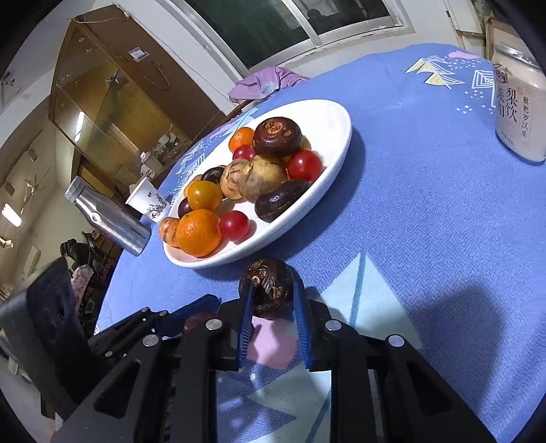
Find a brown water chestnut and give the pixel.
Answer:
(268, 285)

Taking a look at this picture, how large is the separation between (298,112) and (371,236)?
0.666 ft

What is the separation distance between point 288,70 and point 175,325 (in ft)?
3.591

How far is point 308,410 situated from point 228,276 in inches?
5.22

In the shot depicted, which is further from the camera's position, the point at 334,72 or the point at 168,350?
the point at 334,72

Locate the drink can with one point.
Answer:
(520, 112)

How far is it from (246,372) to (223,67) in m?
1.505

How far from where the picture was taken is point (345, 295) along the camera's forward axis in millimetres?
119

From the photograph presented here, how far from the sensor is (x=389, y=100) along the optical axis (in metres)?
0.199

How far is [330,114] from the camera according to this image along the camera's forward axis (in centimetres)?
19.6

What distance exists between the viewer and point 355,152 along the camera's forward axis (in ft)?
0.600

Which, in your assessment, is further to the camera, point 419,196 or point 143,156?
point 143,156

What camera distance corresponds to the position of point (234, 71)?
43.08 inches

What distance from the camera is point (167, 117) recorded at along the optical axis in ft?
3.077

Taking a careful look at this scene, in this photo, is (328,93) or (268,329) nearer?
(268,329)

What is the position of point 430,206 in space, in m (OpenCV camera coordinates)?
(0.107, -0.018, 0.115)

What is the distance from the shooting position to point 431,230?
0.107 meters

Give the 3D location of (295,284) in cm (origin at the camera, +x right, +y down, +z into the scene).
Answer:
(1.2, 3.0, 11.8)

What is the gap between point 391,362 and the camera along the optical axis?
2.14 inches
